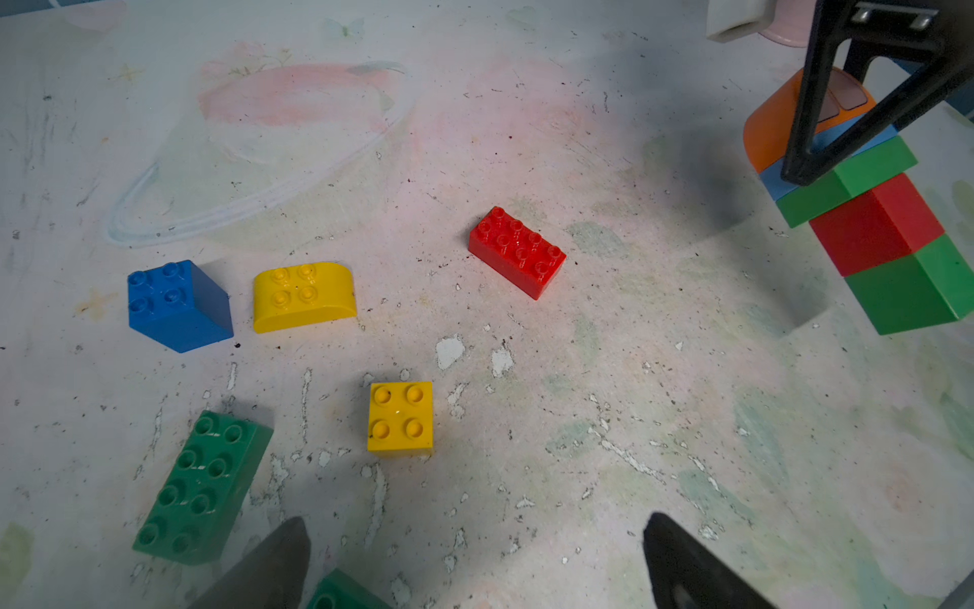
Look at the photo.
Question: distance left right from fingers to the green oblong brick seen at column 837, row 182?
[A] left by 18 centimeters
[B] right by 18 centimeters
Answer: B

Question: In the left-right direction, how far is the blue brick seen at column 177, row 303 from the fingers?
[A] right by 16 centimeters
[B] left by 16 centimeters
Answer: B

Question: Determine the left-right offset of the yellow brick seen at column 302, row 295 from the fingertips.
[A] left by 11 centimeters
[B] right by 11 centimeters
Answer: A

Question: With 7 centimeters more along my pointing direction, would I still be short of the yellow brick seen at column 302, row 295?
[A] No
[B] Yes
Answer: B

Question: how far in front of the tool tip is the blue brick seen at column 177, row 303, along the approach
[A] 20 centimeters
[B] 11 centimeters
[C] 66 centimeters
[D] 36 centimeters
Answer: B

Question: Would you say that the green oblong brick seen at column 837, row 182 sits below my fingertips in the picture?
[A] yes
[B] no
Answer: B

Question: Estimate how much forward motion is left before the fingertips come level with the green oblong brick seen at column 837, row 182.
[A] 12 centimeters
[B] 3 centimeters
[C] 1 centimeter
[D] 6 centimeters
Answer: A

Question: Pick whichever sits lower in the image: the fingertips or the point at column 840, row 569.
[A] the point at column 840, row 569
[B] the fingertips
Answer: A

